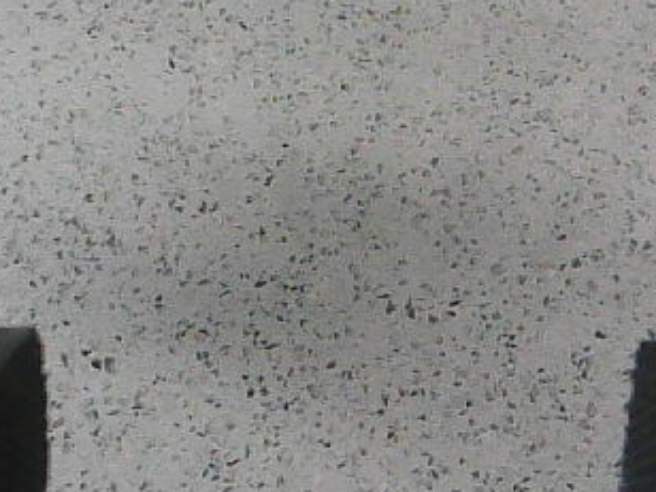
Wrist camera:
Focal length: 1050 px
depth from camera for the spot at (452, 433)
Roughly 27.9 cm.
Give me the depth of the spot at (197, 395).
Roughly 28.4 cm.
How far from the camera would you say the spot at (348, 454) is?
I'd estimate 27.8 cm.
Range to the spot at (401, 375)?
Roughly 28.5 cm from the viewpoint.
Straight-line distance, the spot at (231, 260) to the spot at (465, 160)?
Just about 7.4 cm.
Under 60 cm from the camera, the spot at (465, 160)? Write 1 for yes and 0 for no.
1
